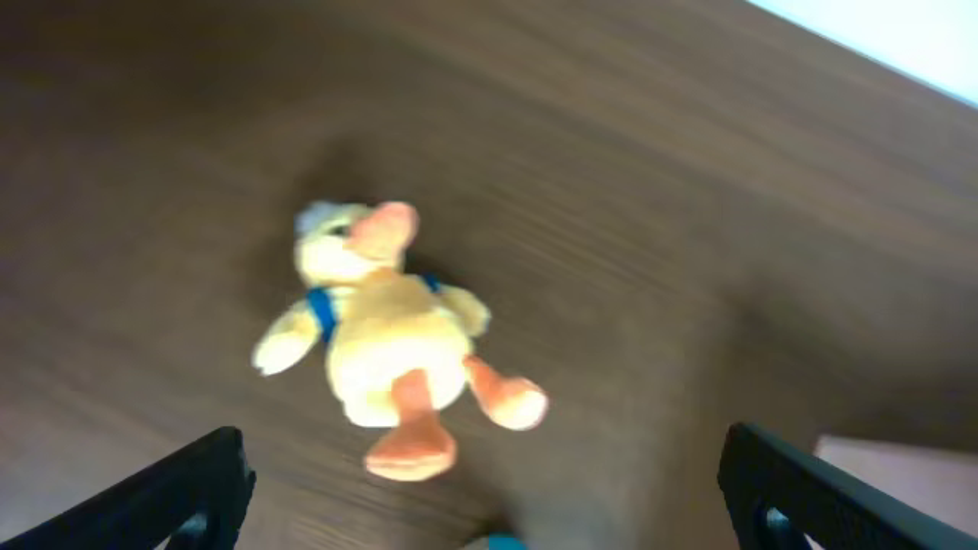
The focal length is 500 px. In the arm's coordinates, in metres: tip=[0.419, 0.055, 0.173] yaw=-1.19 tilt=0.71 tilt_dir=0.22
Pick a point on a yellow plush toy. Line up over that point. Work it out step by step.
Yellow plush toy: at (395, 321)
Going straight down, the gripper lands at: (442, 417)
Error right in the picture ~ -0.025 m
Error up in the picture ~ 0.041 m
Picture right, in the arm's axes = (cos(yaw), sin(yaw)) = (cos(-1.19), sin(-1.19)) = (0.372, -0.928)
Picture up, in the arm's axes = (-sin(yaw), cos(yaw)) = (0.928, 0.372)
Move = error right * picture right + error up * picture up = -0.025 * (0.372, -0.928) + 0.041 * (0.928, 0.372) = (0.029, 0.038) m
Target = tip + move = (0.419, 0.055) + (0.029, 0.038) = (0.448, 0.093) m
Distance to move = sqrt(0.029**2 + 0.038**2) = 0.048 m
Already lined up (within 0.02 m)? 0.048 >= 0.02, so no
